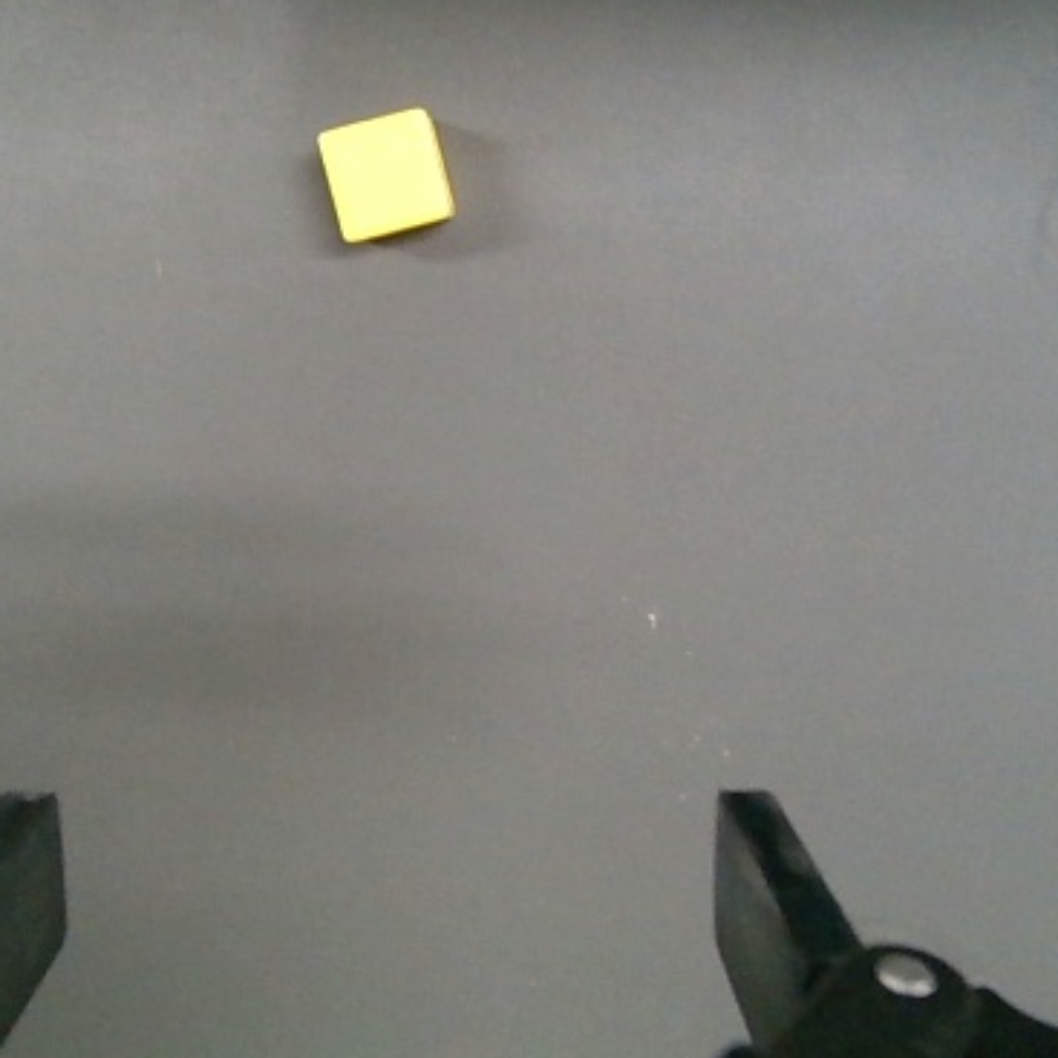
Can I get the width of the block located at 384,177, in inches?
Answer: 2.2 inches wide.
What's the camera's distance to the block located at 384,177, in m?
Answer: Approximately 0.500 metres.
